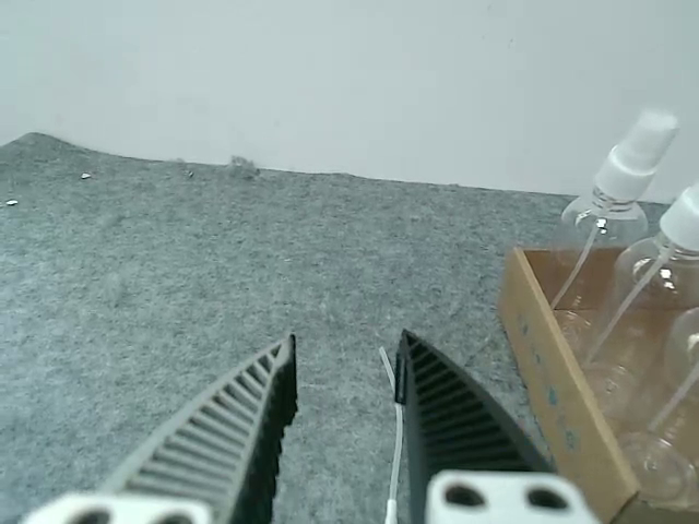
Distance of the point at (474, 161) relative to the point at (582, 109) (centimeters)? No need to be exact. 10cm
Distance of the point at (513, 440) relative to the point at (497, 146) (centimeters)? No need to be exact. 42cm
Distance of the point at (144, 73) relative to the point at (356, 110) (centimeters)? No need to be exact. 22cm
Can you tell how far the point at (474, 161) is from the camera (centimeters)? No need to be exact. 48cm
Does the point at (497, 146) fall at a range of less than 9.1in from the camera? No
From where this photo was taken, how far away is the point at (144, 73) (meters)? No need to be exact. 0.49m
